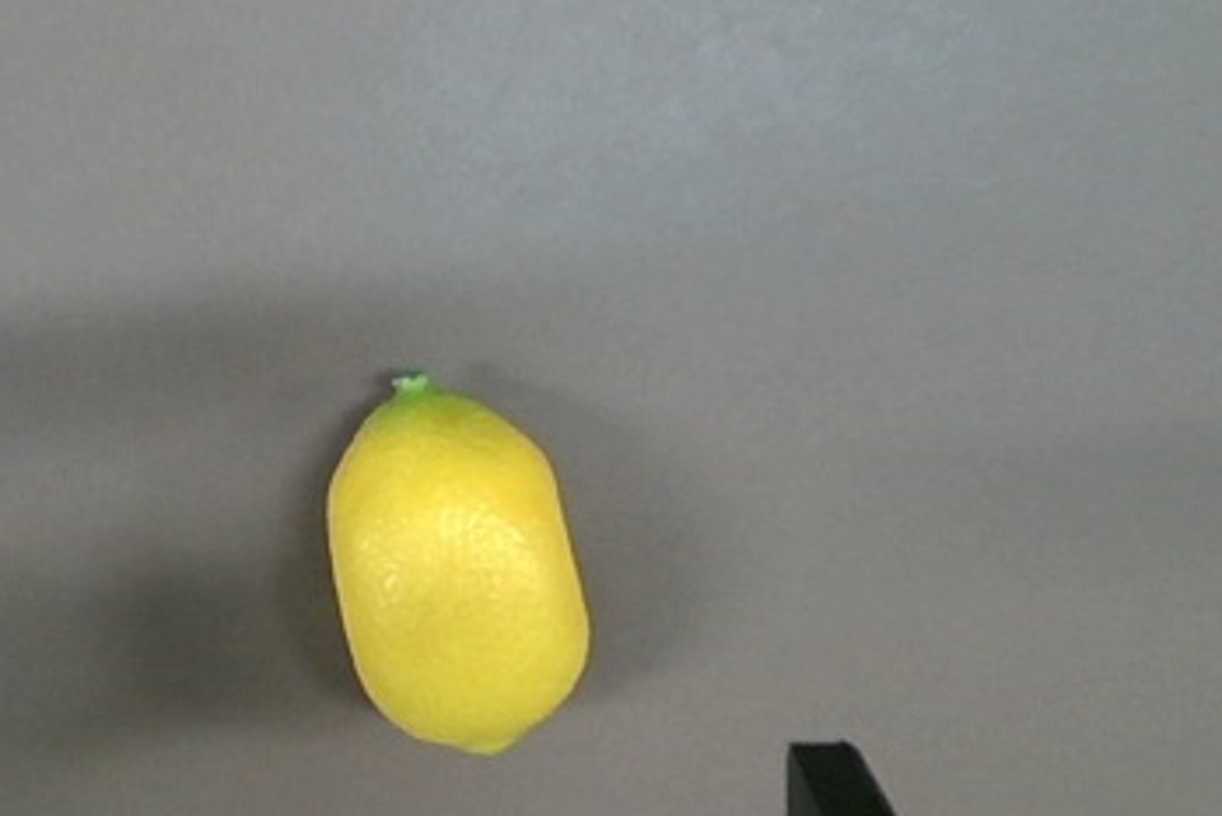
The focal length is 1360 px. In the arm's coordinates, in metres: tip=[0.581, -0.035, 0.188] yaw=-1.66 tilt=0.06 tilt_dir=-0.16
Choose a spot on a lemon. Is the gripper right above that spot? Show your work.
Lemon: pixel (446, 520)
Spot straight below the gripper: (423, 507)
Offset right in the image ≈ 0.004 m
Offset up in the image ≈ -0.003 m
Image right, in the arm's axes = (cos(yaw), sin(yaw)) = (cos(-1.66), sin(-1.66)) = (-0.089, -0.996)
Image up, in the arm's axes = (-sin(yaw), cos(yaw)) = (0.996, -0.089)
Move = offset right × image right + offset up × image up = 0.004 × (-0.089, -0.996) + (-0.003) × (0.996, -0.089) = (-0.003, -0.004) m
Target = tip + move = (0.581, -0.035) + (-0.003, -0.004) = (0.578, -0.039) m
Distance to move = √((-0.003)² + (-0.004)²) = 0.005 m
Lined up (within 0.02 m)? 0.005 < 0.02, so yes
